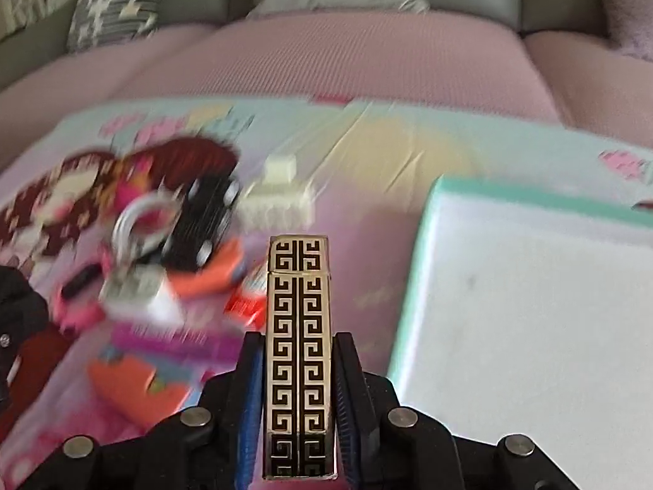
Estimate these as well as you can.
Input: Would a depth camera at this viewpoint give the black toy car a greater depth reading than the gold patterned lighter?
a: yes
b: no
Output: a
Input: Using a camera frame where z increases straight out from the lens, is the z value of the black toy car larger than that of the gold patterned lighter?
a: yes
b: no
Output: a
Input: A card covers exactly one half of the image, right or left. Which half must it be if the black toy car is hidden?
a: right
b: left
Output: b
